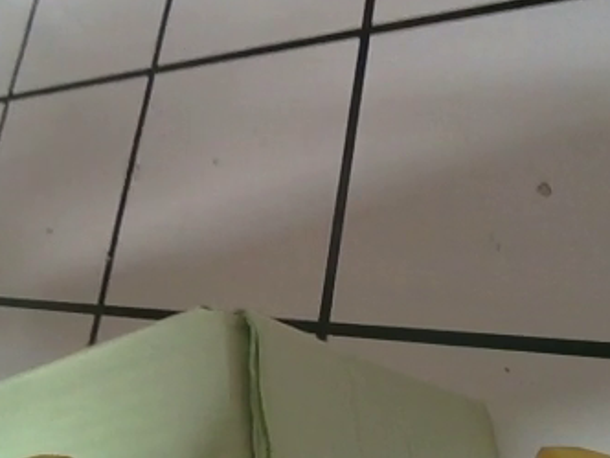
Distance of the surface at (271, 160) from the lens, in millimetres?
249
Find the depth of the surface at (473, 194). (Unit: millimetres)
206
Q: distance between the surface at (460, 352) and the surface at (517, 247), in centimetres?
3.2
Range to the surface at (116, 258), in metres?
0.277
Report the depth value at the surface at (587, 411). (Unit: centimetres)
17.3
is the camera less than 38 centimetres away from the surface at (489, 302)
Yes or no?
yes
